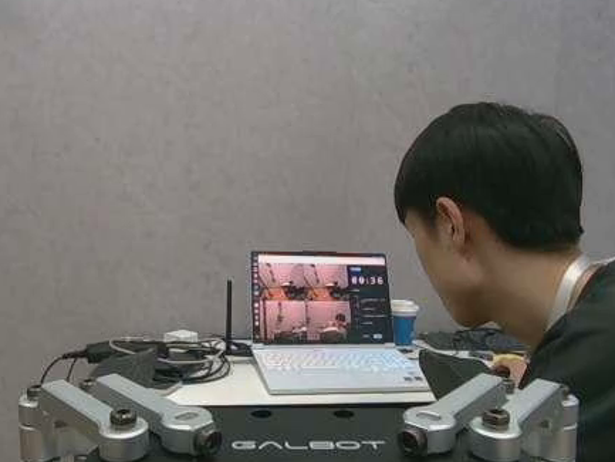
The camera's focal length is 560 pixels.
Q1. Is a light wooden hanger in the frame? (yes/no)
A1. No

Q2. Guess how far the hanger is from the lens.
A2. Can't see any hanger

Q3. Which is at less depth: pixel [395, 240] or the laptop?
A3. The laptop

